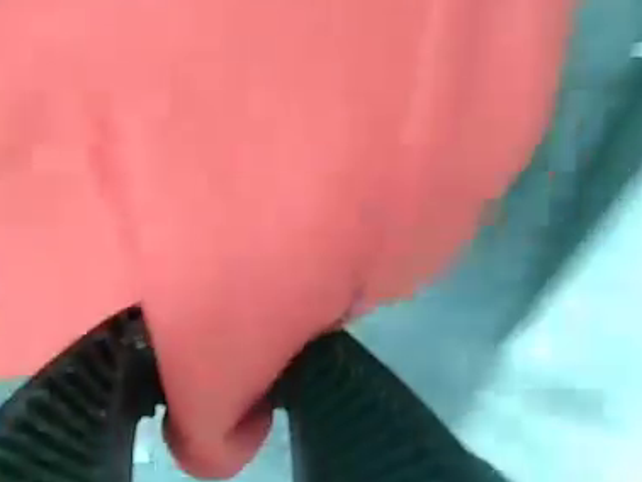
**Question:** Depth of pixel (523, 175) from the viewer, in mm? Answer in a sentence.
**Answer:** The camera is 174 mm from pixel (523, 175).

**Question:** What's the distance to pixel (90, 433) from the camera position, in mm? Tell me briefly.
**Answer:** Depth: 95 mm.

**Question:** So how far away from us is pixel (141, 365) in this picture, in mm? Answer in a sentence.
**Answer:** Pixel (141, 365) sits about 112 mm away.

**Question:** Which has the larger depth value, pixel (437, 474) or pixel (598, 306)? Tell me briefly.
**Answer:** Pixel (598, 306).

